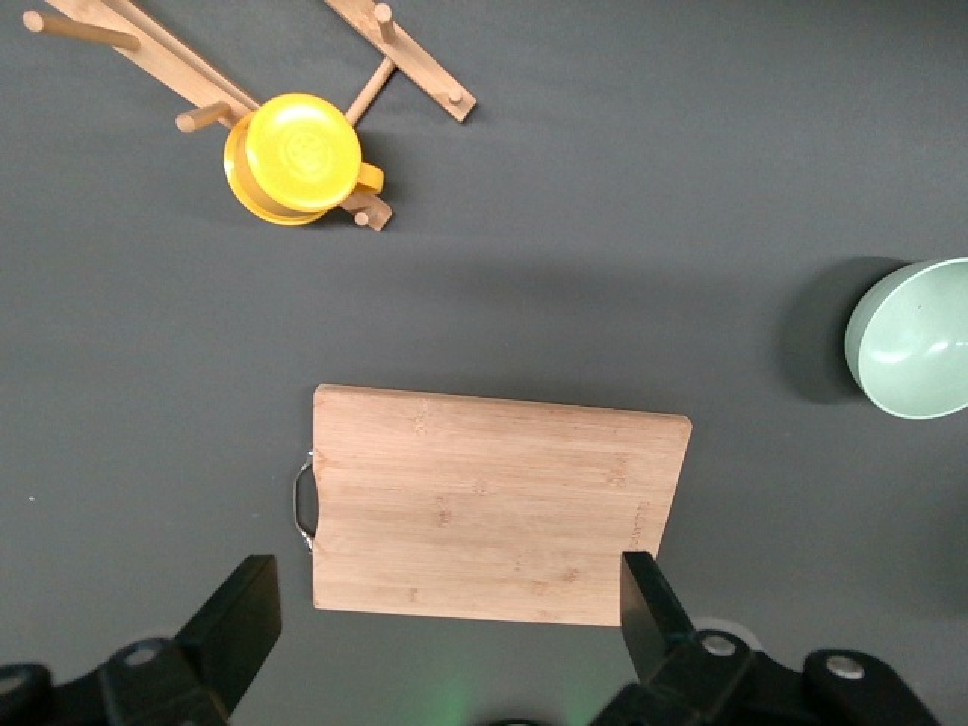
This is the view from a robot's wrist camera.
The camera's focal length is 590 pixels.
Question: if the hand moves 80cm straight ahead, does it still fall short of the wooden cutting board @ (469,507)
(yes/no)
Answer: No

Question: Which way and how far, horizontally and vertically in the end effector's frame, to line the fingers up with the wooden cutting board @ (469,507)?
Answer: Left 0.8cm and down 9.9cm

